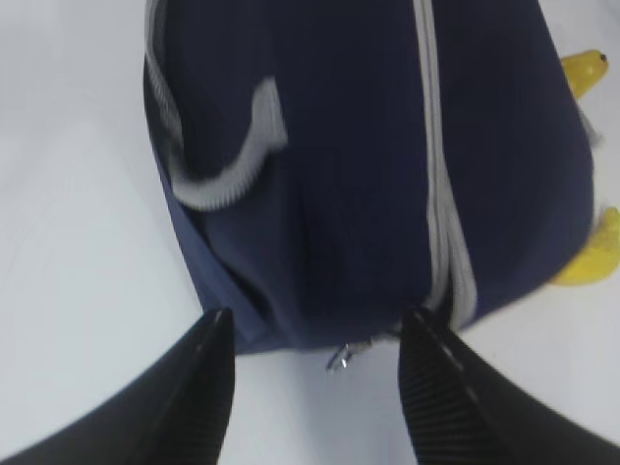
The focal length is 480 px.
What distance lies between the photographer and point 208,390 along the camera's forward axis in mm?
94

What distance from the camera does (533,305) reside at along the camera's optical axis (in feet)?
1.31

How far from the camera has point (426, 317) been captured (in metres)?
0.11

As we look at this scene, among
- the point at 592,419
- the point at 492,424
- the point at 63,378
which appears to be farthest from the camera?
the point at 592,419

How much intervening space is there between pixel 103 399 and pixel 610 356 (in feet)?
1.28

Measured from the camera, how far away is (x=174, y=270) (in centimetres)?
34.3

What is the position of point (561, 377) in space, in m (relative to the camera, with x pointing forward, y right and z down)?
(0.393, 0.200, 0.116)

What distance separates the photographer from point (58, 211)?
1.091ft

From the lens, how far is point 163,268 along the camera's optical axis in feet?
1.12

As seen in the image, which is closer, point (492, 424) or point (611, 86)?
point (492, 424)

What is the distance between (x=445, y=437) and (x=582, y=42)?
1.662 ft

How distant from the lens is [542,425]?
0.237 feet

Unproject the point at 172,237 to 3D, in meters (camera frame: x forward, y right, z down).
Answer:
(0.346, -0.098, 0.003)

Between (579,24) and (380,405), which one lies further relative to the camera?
(579,24)

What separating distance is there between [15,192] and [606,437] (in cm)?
48.0

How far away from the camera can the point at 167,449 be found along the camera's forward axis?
2.71 inches

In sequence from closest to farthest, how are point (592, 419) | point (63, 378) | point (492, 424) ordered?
point (492, 424) → point (63, 378) → point (592, 419)

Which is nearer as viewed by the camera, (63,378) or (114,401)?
(114,401)

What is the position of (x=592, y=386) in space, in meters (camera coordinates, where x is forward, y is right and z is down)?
(0.398, 0.228, 0.124)

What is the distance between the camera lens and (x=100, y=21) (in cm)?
36.4

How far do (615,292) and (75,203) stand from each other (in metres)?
0.44

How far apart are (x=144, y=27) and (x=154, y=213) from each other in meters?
0.13

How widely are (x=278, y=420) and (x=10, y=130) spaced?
273mm
